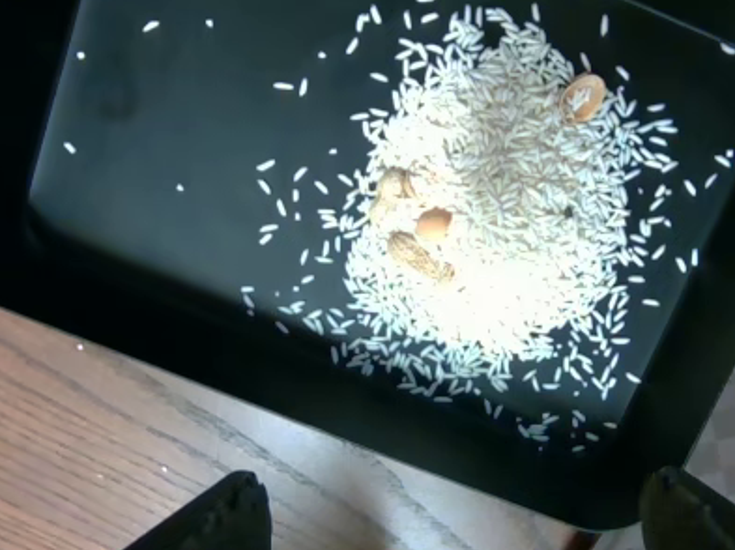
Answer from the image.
Operator: how much do we shift the wrist sideways to center the fingers on the black tray near 15,156
[centimetres] A rough figure will do.
Robot: left by 16
Operator: For pointing straight at the black tray near 15,156, is the needed shift up or down in the camera frame?
Robot: up
